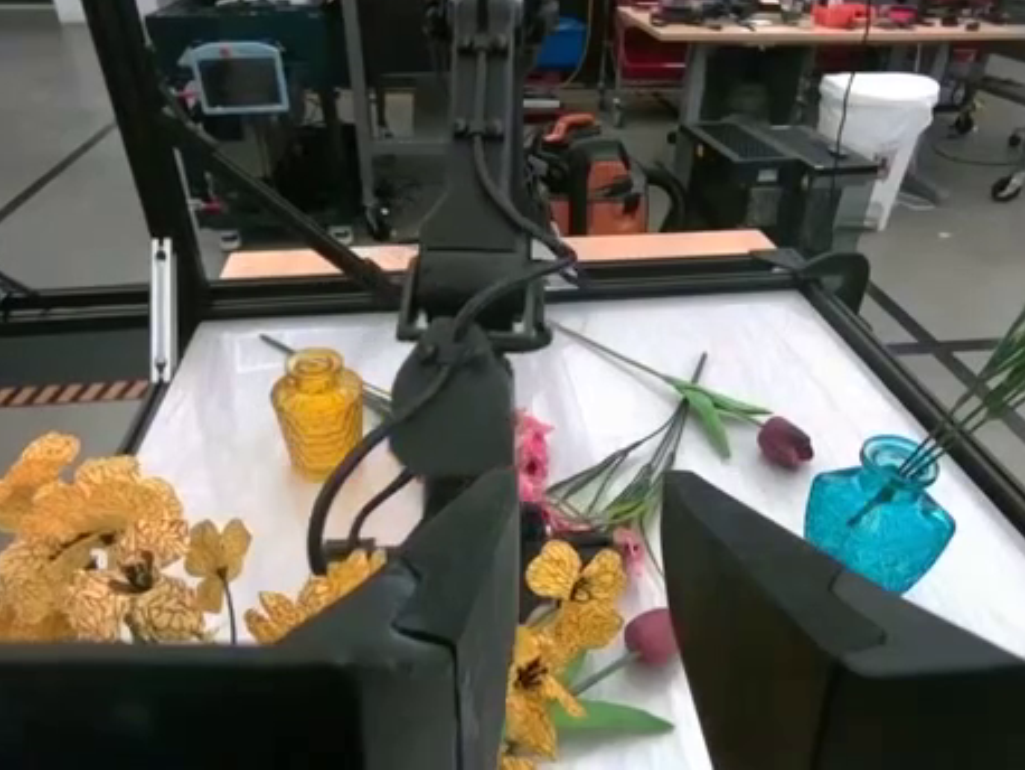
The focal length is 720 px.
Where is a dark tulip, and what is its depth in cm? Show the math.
Position in the image: (784, 444)
Endpoints: (764, 424), (802, 462)
Size in the image = √((802 - 764)² + (462 - 424)²) = 54 px
Physical size ≈ 4.5 cm
Distance = focal length × physical size / size in the image = 720 × 4.5 / 54 = 60.0 cm
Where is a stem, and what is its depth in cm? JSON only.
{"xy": [625, 659], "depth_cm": 46.4}
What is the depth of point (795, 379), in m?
0.74
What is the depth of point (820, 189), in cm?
237.6
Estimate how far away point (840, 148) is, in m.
2.46
